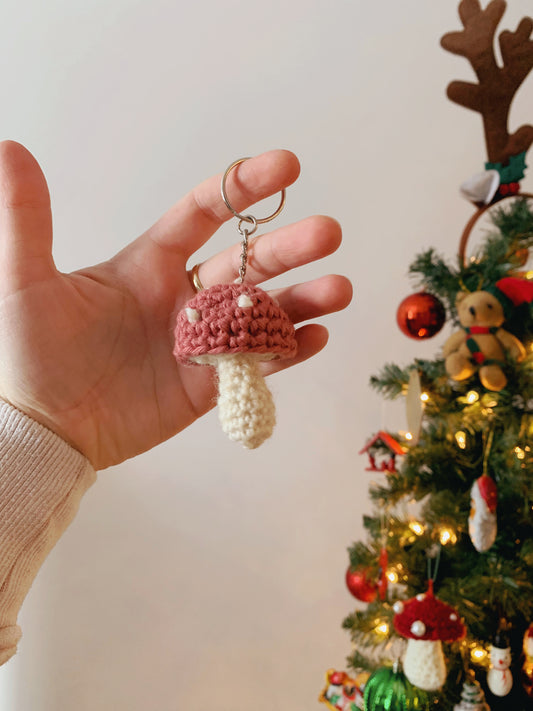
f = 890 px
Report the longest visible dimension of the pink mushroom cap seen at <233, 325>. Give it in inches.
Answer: 1.7
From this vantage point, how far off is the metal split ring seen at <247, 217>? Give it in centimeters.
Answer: 35.8
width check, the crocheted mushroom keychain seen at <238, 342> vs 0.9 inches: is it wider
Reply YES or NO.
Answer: YES
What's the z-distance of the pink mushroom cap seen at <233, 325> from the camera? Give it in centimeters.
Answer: 32.3
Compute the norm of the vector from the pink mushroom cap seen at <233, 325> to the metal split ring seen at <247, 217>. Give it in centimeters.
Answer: 5.7
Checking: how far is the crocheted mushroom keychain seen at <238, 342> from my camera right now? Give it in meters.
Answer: 0.322
